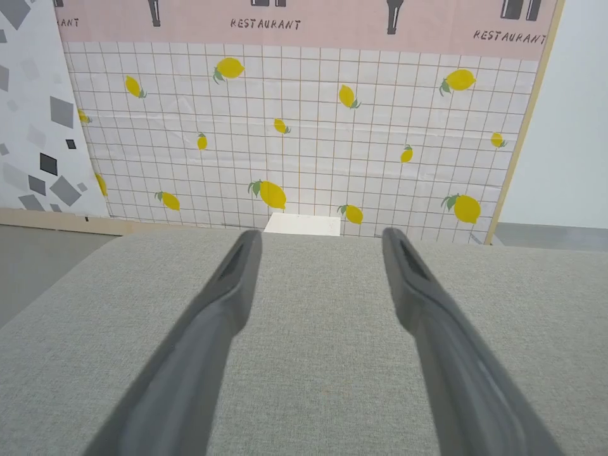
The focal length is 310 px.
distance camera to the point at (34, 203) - 1.071 m
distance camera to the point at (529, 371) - 0.248 m
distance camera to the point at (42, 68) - 0.828 m
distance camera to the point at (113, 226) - 1.082 m
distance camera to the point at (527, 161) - 0.993 m
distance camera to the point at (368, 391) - 0.236 m
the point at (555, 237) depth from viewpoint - 1.116 m
